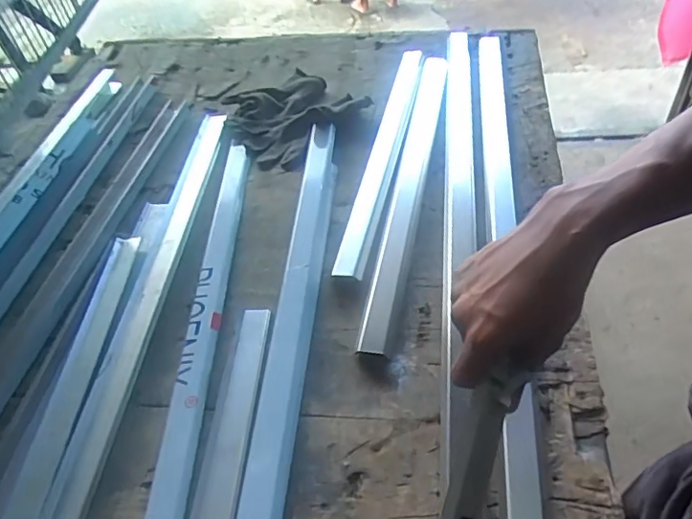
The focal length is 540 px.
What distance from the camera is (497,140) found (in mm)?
1068

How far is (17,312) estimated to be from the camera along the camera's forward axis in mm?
732

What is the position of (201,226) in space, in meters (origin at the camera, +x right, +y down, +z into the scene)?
(-0.208, -0.048, 0.792)

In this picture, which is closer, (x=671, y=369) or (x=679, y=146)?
(x=679, y=146)

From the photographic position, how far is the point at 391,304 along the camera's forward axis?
67.1 centimetres

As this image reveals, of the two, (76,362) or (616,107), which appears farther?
(616,107)

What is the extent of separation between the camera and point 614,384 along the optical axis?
1366 millimetres

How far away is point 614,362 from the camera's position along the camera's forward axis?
1.417 meters

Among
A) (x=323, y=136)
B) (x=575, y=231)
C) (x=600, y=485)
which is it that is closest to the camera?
(x=575, y=231)

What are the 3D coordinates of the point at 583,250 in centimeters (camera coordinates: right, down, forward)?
(15.5, -0.6, 34.9)

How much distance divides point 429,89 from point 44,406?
76.8 cm

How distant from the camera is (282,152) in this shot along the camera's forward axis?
35.24 inches

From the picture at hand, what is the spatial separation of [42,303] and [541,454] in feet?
2.123

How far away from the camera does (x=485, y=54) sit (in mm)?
1017

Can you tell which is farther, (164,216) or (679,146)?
(164,216)

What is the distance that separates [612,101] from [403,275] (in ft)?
6.754

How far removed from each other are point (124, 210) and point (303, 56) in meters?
0.486

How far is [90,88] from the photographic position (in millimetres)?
1085

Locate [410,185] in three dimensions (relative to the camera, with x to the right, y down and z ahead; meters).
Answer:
(0.096, -0.110, 0.805)

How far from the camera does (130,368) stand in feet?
2.084

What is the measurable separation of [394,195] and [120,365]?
0.416 metres

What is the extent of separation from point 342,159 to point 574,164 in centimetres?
137.7

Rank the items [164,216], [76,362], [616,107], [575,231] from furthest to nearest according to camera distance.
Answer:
1. [616,107]
2. [164,216]
3. [76,362]
4. [575,231]
